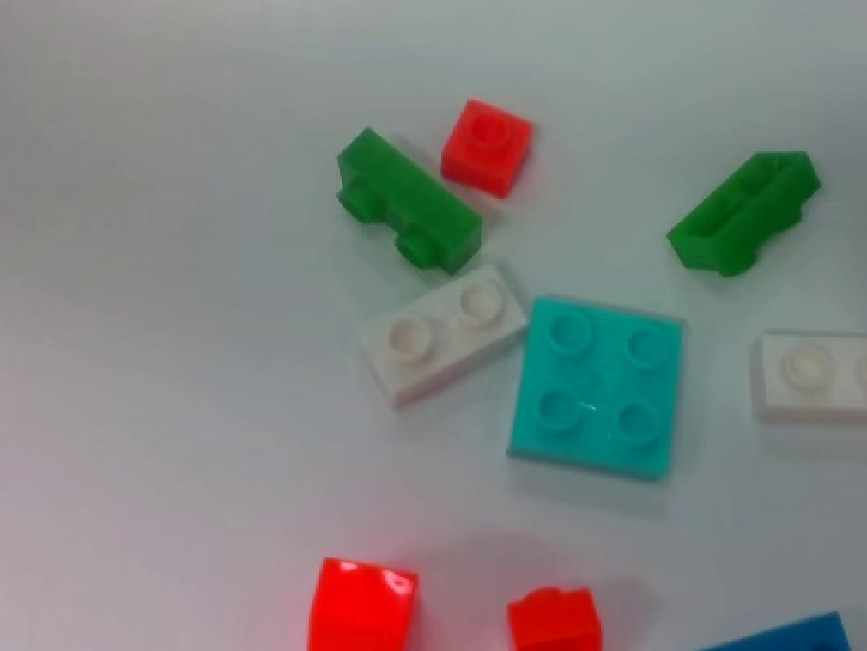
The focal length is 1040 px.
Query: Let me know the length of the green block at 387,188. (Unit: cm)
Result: Measured end to end, the green block at 387,188 is approximately 3.5cm.
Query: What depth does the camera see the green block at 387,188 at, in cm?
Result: The green block at 387,188 appears at a camera distance of 21.5cm.
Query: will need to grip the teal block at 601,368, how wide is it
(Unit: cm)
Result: The span of the teal block at 601,368 from edge to edge is 3.1cm.
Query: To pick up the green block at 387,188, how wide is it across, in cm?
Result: The green block at 387,188 measures 1.4cm across.
